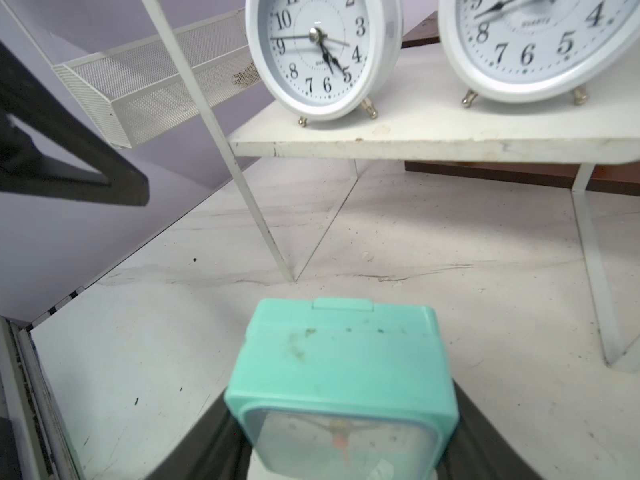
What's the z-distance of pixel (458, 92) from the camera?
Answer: 0.166 m
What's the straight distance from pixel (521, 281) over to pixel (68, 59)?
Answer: 0.631 m
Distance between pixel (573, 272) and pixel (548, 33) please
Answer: 0.213 m
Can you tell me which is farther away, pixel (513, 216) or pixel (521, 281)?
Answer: pixel (513, 216)
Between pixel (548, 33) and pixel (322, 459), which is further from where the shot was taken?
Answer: pixel (548, 33)
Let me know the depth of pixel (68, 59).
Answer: 0.401 m
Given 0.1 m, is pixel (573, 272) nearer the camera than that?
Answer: nope
